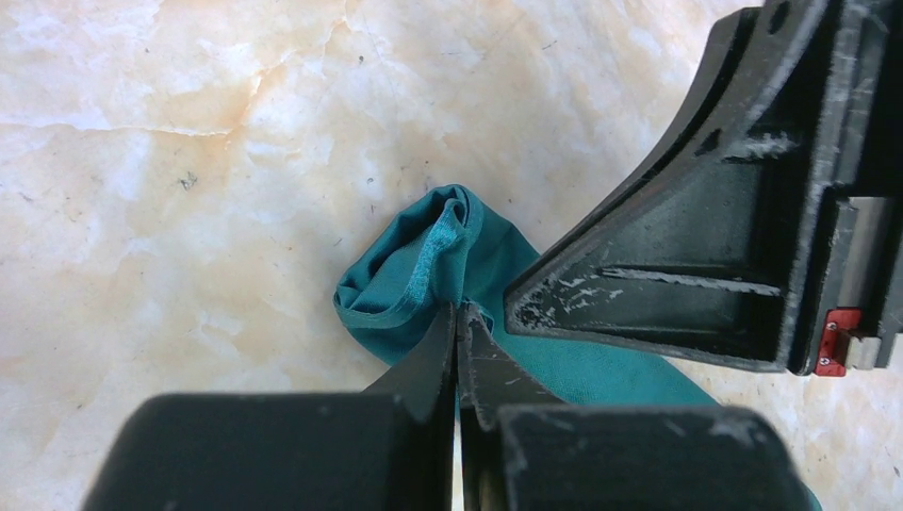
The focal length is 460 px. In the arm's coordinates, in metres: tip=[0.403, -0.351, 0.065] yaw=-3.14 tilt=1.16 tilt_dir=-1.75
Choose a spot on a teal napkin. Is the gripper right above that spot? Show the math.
Teal napkin: pixel (426, 266)
Where the gripper would land: (417, 327)
Gap right in the image ≈ -0.013 m
Gap up in the image ≈ 0.014 m
Image right, in the arm's axes = (cos(yaw), sin(yaw)) = (cos(-3.14), sin(-3.14)) = (-1.000, -0.002)
Image up, in the arm's axes = (-sin(yaw), cos(yaw)) = (0.002, -1.000)
Move = gap right × image right + gap up × image up = -0.013 × (-1.000, -0.002) + 0.014 × (0.002, -1.000) = (0.013, -0.014) m
Target = tip + move = (0.403, -0.351) + (0.013, -0.014) = (0.416, -0.365) m
Distance to move = √(0.013² + (-0.014)²) = 0.019 m
Lined up (within 0.02 m)? 0.019 < 0.02, so yes
